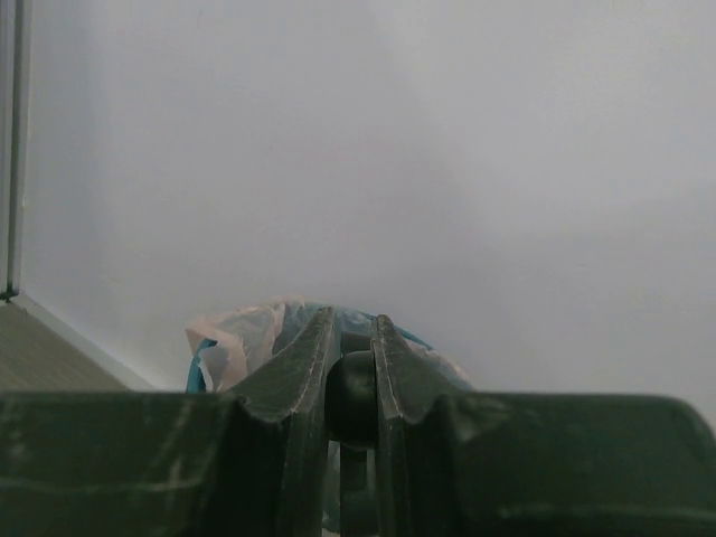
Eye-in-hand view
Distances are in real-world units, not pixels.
how far the spot at pixel (670, 232) from the spot at pixel (518, 363)
Answer:
Estimated: 16.8 centimetres.
distance camera the spot at pixel (670, 232)
Answer:
It's about 34.2 centimetres away.
What's the camera's distance to the spot at pixel (445, 126)?
Answer:
Close to 38.6 centimetres.
In three-dimensional space, how far apart are the spot at pixel (619, 55) and the spot at pixel (566, 356)?
Answer:
Approximately 25.1 centimetres.
does the spot at pixel (60, 260) sit further than 100 centimetres away from the lens
Answer:
No
Let me know the depth of the spot at pixel (566, 356).
Answer:
Somewhere near 39.6 centimetres.
